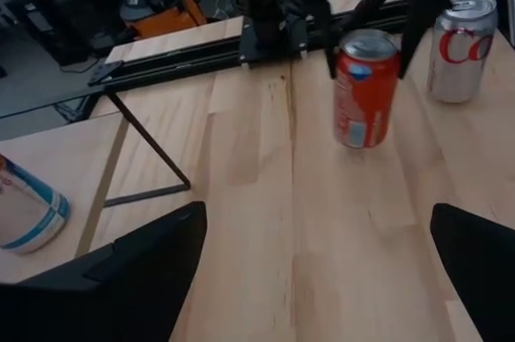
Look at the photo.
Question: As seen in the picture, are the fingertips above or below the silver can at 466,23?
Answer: below

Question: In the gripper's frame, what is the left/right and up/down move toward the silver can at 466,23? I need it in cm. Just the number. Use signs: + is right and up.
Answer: 17.5, 7.7

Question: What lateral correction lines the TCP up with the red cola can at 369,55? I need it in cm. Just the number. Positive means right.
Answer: 6.1

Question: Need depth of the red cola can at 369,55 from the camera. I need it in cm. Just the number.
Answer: 30.4

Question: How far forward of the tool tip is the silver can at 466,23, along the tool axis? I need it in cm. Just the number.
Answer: 28.2

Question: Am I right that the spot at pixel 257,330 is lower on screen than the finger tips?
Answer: yes

